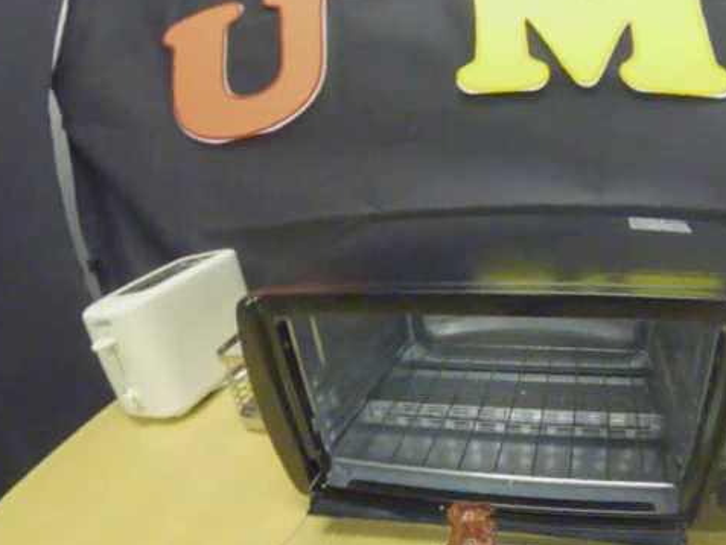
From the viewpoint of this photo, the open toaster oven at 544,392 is 394 mm away.
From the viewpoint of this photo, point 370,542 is 300 mm away.
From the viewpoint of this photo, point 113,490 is 416 mm away.
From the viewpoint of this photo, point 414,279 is 268 mm away.
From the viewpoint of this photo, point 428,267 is 292 mm away.
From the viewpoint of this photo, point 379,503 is 304 mm away.
